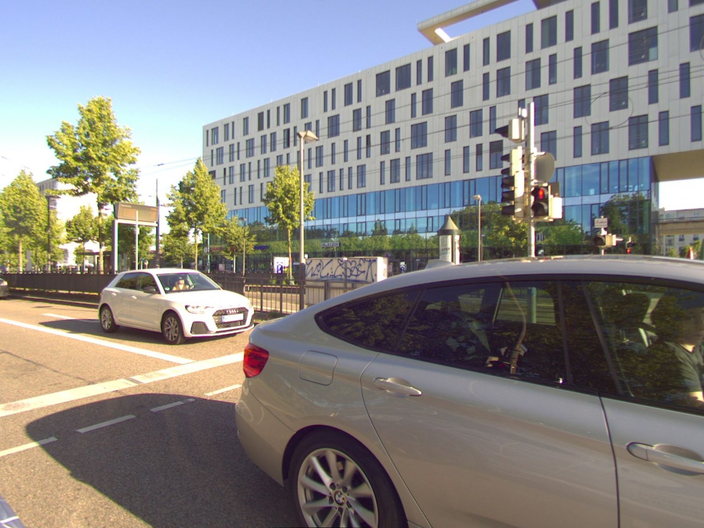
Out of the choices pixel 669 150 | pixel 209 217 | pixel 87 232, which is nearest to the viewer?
pixel 209 217

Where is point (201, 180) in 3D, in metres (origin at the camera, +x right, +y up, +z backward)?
(-11.36, 6.14, -32.38)

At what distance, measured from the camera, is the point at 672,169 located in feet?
138

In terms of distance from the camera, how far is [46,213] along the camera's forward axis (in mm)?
23996

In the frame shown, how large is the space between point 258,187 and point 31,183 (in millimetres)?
41692

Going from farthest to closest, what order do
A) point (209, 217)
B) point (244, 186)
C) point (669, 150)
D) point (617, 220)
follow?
point (244, 186)
point (669, 150)
point (209, 217)
point (617, 220)

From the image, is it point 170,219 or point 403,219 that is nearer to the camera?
point 170,219

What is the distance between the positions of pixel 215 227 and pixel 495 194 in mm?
27413

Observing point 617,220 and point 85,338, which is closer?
point 85,338

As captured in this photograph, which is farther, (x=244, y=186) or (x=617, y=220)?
(x=244, y=186)

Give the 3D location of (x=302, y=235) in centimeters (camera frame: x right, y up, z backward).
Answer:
(-120, 69, -1063)

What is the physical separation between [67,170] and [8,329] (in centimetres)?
884

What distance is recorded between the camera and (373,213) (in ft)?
173

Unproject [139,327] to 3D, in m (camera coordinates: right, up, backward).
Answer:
(-4.32, -1.26, -8.68)

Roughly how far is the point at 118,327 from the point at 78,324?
3.29 metres

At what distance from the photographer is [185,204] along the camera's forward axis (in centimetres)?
3237

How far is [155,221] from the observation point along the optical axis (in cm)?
1725

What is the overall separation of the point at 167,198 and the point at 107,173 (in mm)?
16062

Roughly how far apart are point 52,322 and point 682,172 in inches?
2014

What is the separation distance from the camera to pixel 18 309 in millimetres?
16072

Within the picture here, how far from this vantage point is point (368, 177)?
53.4 metres

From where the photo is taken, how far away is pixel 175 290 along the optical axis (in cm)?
966

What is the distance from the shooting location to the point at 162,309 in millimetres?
8163
